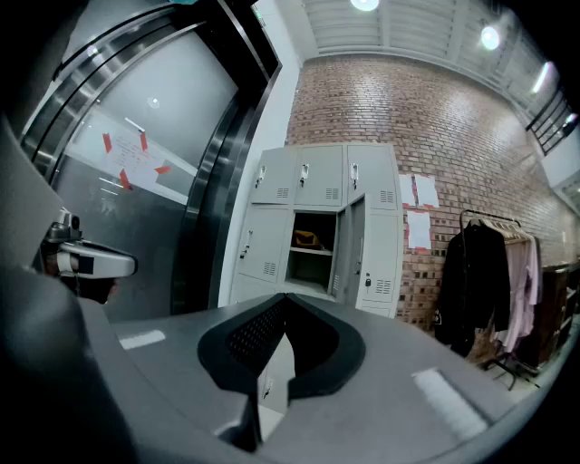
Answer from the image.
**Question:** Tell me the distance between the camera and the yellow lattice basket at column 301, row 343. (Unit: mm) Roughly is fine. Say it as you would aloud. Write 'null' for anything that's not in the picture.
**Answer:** null

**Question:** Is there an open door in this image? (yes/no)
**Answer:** Yes

